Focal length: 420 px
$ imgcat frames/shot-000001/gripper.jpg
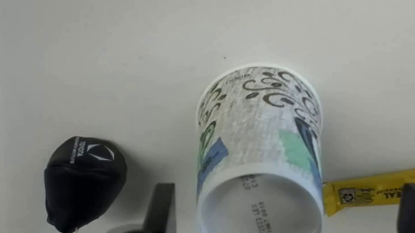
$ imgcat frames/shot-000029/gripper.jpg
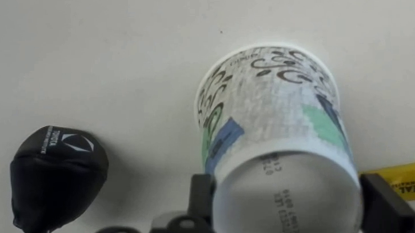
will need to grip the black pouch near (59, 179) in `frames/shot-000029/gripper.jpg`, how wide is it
approx. 5.1 cm
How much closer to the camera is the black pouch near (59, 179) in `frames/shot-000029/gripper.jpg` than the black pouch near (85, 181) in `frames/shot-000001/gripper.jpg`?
4.2 cm
